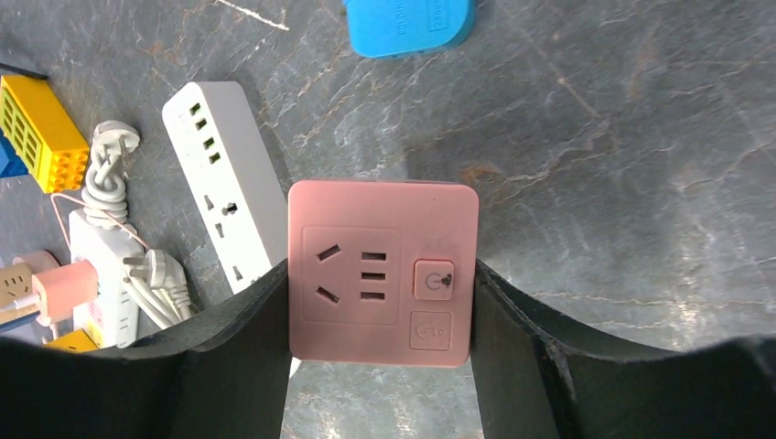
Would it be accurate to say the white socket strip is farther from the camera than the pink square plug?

yes

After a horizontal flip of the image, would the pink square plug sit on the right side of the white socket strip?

no

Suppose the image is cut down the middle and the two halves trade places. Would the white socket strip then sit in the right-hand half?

yes

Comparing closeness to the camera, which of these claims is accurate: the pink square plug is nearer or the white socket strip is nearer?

the pink square plug is nearer

